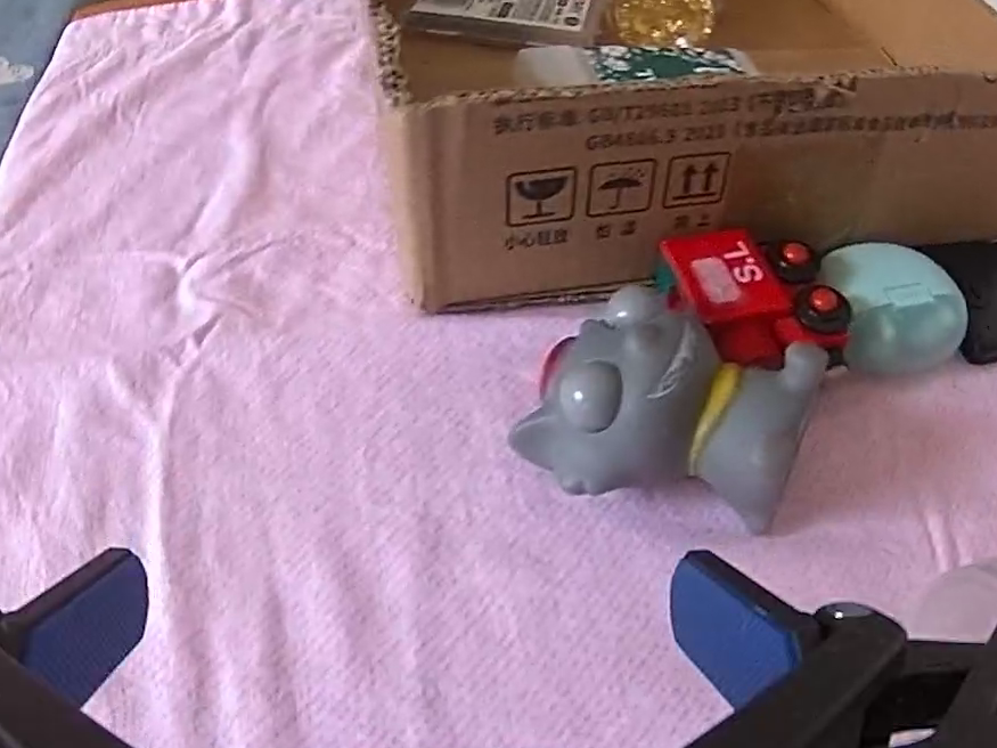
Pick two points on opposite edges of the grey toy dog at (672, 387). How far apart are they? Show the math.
True span ≈ 4.4 cm
Opposite edges: (638, 486), (697, 319)
Span in the image = √((697 − 638)² + (486 − 319)²) = 177 px
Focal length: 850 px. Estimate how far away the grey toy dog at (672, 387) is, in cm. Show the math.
Distance from the camera = focal length × true span ÷ span in the image = 850 × 4.4 ÷ 177 = 21.1 cm
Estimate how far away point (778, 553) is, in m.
0.204
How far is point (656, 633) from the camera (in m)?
0.192
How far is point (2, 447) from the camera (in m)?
0.238
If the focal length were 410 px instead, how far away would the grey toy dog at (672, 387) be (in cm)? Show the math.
Distance from the camera = focal length × true span ÷ span in the image = 410 × 4.4 ÷ 177 = 10.2 cm
